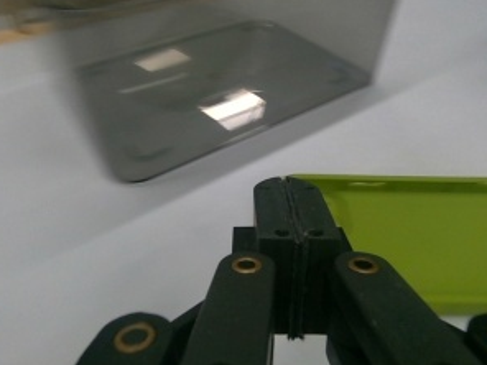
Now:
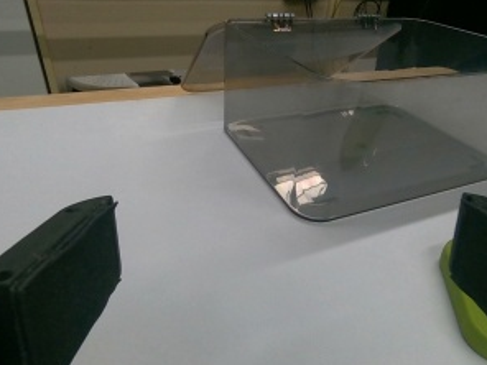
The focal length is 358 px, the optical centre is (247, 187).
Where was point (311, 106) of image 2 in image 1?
[60, 49]
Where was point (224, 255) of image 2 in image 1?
[18, 246]
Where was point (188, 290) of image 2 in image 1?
out of view
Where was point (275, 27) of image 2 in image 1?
out of view
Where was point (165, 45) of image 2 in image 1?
out of view
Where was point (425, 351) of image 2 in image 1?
hidden
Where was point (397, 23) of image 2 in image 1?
out of view
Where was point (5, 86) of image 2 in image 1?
out of view
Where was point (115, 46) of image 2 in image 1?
out of view
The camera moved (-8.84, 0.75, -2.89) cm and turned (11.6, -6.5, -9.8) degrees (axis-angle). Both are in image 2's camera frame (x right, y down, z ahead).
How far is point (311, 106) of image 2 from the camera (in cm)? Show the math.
In image 1: (60, 49)
Lens distortion: small
With the camera's turn undone = (60, 49) rotated by (-11.6, 6.5, 9.8) degrees = (135, 108)
Parallax in x = 135 − 311 = -176 px
Pixels from centre = 135 − 247 = -112 px
Depth = (focal length × move right − pixels from centre × move ahead) ÷ parallax = (358 × (-8.84) − (-112) × (-2.89)) ÷ (-176) = (-3164.72 − 323.68) ÷ (-176) = -3488.4 ÷ (-176) = 19.8 cm
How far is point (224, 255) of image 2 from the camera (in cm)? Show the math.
In image 1: (18, 246)
Lens distortion: small
With the camera's turn undone = (18, 246) rotated by (-11.6, 6.5, 9.8) degrees = (51, 281)
Parallax in x = 51 − 224 = -173 px
Pixels from centre = 51 − 247 = -196 px
Depth = (focal length × move right − pixels from centre × move ahead) ÷ parallax = (358 × (-8.84) − (-196) × (-2.89)) ÷ (-173) = (-3164.72 − 566.44) ÷ (-173) = -3731.16 ÷ (-173) = 21.6 cm
